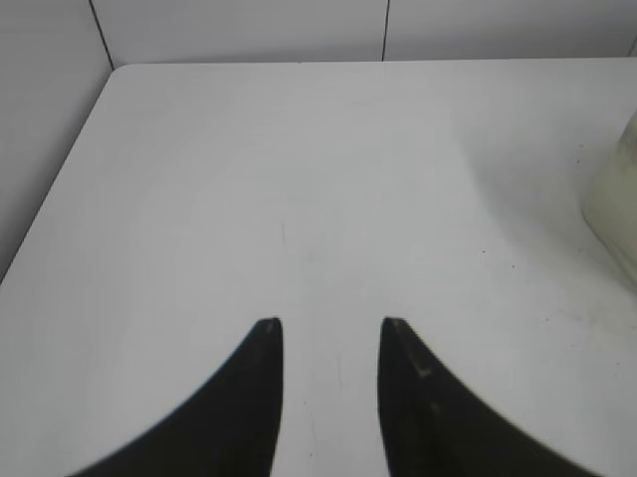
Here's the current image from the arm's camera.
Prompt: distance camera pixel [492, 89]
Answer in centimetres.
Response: 64.1

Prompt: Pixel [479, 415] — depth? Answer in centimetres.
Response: 7.7

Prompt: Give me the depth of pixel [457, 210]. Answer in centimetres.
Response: 49.3

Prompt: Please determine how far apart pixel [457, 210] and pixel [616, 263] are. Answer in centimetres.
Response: 14.6

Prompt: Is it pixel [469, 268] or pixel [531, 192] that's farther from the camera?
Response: pixel [531, 192]

